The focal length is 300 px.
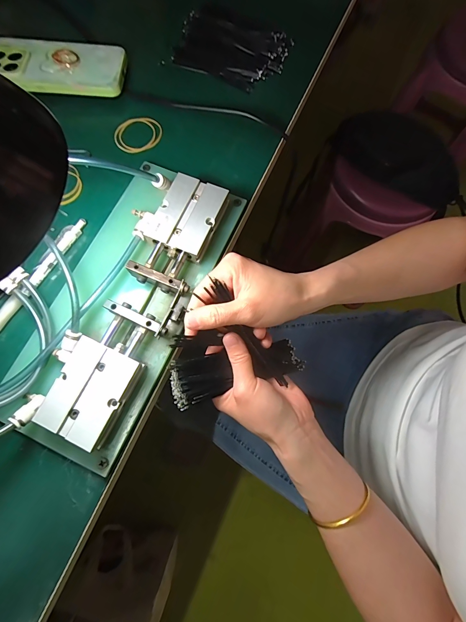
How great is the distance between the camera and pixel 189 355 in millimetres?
265

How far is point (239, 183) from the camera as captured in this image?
0.323 m

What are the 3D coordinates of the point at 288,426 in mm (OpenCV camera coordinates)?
(47, 96, 250)

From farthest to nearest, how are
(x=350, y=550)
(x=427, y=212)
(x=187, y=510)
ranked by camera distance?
1. (x=187, y=510)
2. (x=427, y=212)
3. (x=350, y=550)

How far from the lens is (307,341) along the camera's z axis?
0.492m

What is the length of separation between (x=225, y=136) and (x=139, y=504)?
0.910 meters

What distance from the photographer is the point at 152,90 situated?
359 millimetres

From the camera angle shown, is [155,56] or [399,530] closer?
[399,530]

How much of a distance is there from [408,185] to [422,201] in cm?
4.6

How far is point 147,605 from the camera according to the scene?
2.009 ft

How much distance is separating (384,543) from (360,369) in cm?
27.1

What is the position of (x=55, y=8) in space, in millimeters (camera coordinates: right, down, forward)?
(-233, -396, 392)

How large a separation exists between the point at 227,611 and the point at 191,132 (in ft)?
4.732

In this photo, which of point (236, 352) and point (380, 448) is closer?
point (236, 352)

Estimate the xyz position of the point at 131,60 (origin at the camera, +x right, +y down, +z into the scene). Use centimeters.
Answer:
(-12.7, -31.1, 37.2)

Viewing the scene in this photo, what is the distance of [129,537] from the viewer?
734mm

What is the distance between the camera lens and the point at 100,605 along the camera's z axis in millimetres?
592

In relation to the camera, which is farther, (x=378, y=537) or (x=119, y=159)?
(x=119, y=159)

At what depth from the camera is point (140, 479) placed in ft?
2.756

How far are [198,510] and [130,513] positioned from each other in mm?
197

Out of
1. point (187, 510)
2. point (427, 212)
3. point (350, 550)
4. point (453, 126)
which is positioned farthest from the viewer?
point (453, 126)

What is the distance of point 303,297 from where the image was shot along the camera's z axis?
0.834 ft

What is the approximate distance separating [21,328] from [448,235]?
41.4cm
